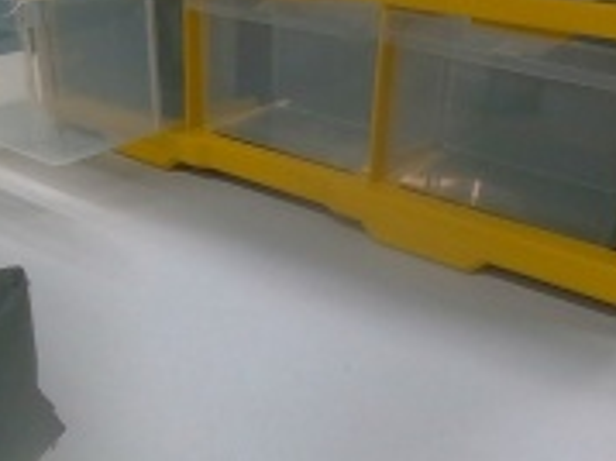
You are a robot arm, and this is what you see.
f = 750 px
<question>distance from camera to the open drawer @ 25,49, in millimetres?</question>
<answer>About 338 millimetres.</answer>
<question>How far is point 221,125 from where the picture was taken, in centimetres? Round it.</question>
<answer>About 41 centimetres.</answer>
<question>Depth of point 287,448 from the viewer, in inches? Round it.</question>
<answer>About 9 inches.</answer>
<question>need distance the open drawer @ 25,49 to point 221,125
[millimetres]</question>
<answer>About 108 millimetres.</answer>
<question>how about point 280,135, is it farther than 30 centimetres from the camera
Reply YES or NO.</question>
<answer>YES.</answer>
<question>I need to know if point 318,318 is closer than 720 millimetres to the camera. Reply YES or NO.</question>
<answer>YES.</answer>
